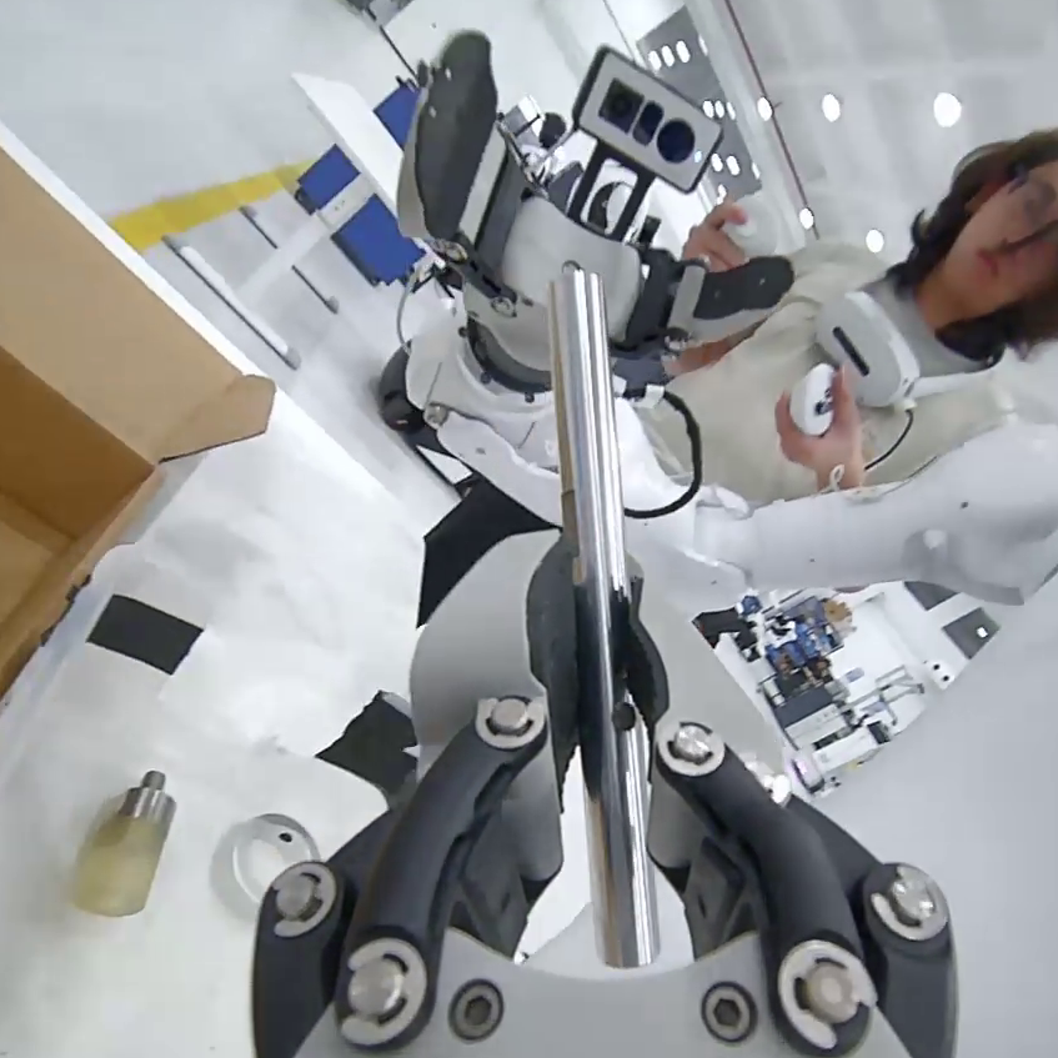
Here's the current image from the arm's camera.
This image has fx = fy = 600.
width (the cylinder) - 29 millimeters
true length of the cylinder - 56 millimeters
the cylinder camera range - 230 millimeters
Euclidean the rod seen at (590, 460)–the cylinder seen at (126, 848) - 252 millimeters
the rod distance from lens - 125 millimeters
